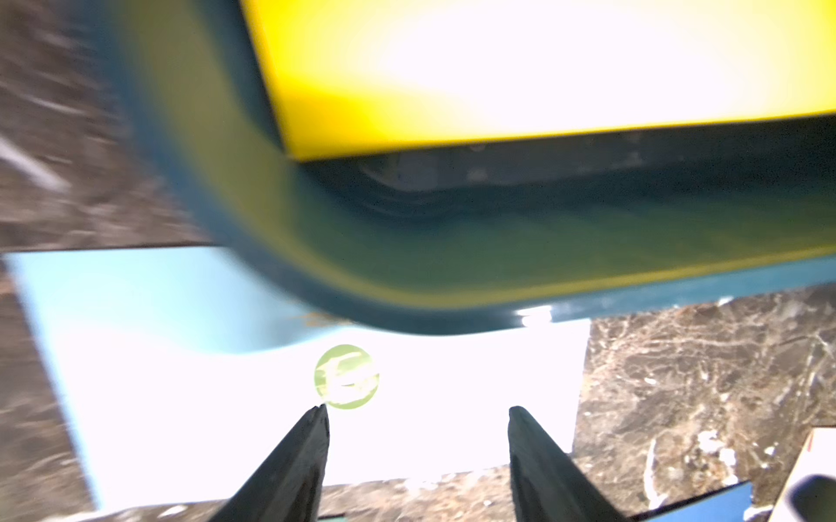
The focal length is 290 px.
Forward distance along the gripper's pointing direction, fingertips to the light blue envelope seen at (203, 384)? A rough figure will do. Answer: 1 in
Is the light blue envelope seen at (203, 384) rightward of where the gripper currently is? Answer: nope
